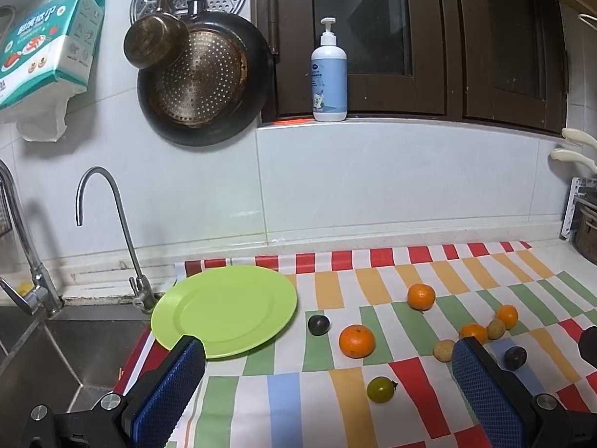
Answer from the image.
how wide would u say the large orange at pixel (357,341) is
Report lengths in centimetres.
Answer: ~4.1 centimetres
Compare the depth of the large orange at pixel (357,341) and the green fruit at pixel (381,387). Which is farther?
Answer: The large orange
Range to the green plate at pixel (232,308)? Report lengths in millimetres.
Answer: ~427 millimetres
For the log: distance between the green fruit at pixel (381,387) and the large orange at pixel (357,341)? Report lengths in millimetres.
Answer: ~68 millimetres
